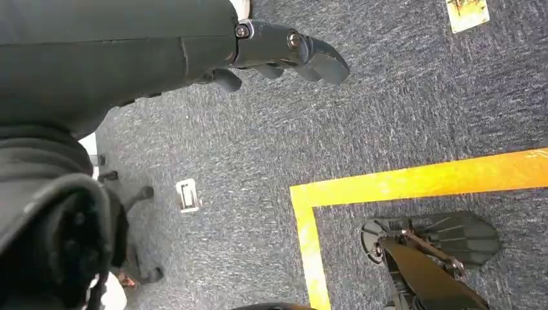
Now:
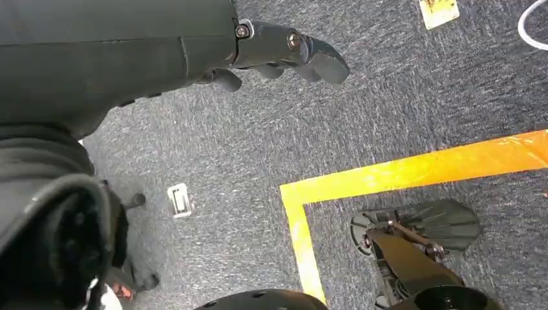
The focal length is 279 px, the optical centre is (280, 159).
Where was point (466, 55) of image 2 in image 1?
[494, 61]
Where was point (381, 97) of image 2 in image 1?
[400, 102]
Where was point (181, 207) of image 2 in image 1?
[188, 202]
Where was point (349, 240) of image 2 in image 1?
[358, 247]
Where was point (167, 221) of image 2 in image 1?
[174, 215]
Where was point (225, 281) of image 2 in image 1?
[229, 279]
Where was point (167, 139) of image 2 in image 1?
[178, 134]
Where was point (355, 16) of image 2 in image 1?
[377, 17]
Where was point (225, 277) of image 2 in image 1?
[229, 275]
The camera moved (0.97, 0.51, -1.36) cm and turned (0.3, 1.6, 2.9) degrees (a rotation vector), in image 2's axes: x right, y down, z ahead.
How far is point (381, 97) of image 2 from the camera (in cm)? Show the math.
Same point in image 1: (400, 102)
Lens distortion: small
Without the rotation = (400, 102) rotated by (-0.3, -1.6, -2.9) degrees = (388, 98)
Shift in x = 388 − 381 = 7 px, too small to triangulate
Depth by eye ≈ 58.9 cm
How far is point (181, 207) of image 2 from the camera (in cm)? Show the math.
Same point in image 1: (188, 202)
Lens distortion: small
Without the rotation = (188, 202) rotated by (-0.3, -1.6, -2.9) degrees = (182, 209)
Shift in y = 209 − 207 = 2 px, too small to triangulate
Depth by eye ≈ 102.4 cm
